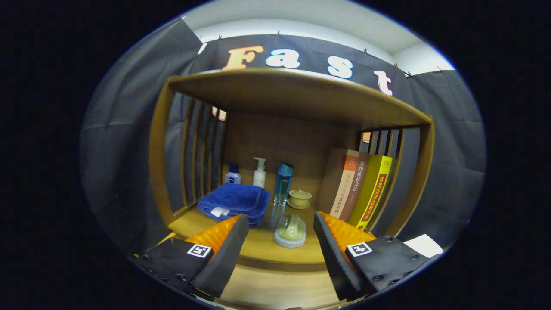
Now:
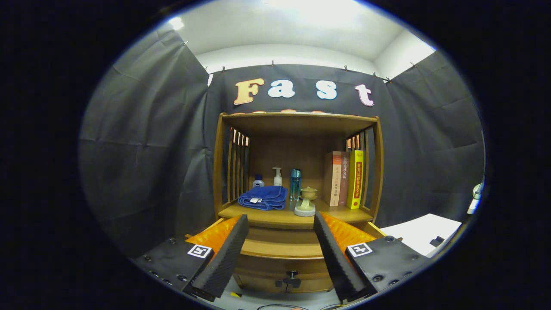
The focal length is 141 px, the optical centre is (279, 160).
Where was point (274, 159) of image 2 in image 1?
[259, 145]
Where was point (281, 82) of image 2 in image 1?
[284, 52]
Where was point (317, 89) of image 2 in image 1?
[329, 65]
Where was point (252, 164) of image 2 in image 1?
[227, 149]
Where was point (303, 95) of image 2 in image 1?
[310, 68]
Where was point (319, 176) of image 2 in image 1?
[316, 177]
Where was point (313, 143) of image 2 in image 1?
[316, 129]
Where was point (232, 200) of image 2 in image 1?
[190, 204]
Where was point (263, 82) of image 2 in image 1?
[262, 49]
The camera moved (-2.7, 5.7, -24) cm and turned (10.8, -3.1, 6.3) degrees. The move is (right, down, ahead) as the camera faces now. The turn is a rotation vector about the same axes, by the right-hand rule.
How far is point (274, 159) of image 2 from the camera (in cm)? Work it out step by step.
In image 1: (259, 145)
Lens distortion: small
Corrected for the turn = (259, 145) rotated by (-10.8, 3.1, -6.3) degrees = (267, 173)
Shift in y = 173 - 159 = 14 px
Pixels from centre = 173 - 160 = 13 px
Depth = (focal length * move down - pixels from centre * move ahead) / shift = (141 * 5.7 - 13 * (-24)) / 14 = (803.7 - (-312)) / 14 = 1115.7 / 14 = 79.7 cm
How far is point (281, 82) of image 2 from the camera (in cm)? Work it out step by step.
In image 1: (284, 52)
Lens distortion: too large to triangulate
Estimated depth ≈ 122.3 cm
